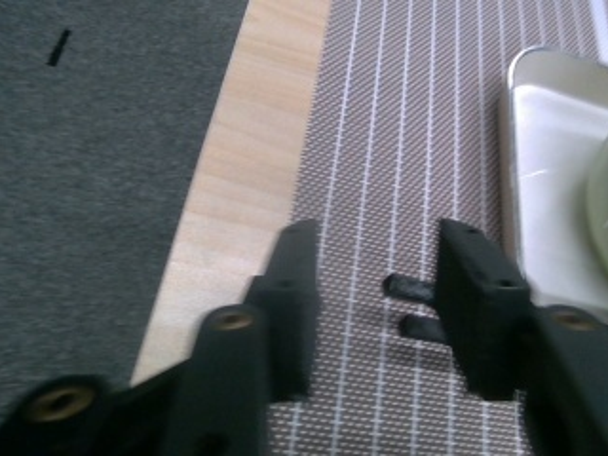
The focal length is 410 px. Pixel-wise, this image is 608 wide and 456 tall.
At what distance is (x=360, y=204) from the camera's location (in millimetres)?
152

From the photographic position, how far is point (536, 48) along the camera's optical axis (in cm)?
17.7

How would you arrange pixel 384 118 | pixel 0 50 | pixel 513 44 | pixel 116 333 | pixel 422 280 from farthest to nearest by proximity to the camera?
pixel 0 50 > pixel 116 333 > pixel 513 44 > pixel 384 118 > pixel 422 280

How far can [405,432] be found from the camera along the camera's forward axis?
5.02 inches

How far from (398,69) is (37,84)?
0.94 meters

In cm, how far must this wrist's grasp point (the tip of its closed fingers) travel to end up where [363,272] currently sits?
3.2

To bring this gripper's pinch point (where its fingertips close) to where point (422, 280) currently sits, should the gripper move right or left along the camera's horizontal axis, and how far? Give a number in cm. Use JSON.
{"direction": "right", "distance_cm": 2.4}

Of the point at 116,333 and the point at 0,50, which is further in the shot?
the point at 0,50

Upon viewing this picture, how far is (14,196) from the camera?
0.80m

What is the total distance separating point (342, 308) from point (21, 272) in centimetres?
80.1

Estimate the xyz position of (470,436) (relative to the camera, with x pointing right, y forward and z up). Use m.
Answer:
(0.055, 0.131, -0.069)

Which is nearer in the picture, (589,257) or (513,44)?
(589,257)

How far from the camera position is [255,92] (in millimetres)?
161

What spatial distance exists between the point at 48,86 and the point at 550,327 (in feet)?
3.41

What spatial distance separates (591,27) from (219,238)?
24.0 cm

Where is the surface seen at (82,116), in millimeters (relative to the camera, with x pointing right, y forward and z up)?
(-447, 873, 226)

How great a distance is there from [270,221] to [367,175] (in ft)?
0.14

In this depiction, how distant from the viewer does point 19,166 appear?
32.31 inches

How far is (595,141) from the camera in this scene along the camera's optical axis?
7.37 inches

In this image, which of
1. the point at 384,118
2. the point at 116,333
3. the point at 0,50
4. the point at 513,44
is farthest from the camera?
the point at 0,50

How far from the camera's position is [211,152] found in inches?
5.87

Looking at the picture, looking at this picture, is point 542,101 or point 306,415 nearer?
point 306,415

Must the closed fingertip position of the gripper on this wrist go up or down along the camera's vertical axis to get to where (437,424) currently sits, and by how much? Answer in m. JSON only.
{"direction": "down", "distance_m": 0.056}

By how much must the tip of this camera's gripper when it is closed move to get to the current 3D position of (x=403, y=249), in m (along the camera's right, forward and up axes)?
(0.018, 0.037, 0.000)

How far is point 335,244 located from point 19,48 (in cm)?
103.6

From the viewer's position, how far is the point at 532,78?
187 mm

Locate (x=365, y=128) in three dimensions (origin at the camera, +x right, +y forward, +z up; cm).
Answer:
(2.5, 16.5, 4.0)
